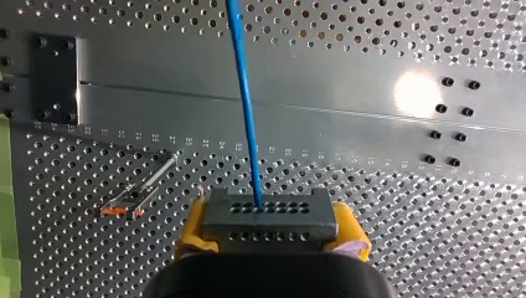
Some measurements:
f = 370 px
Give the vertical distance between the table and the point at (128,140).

0.000 metres.

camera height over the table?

0.434 metres.

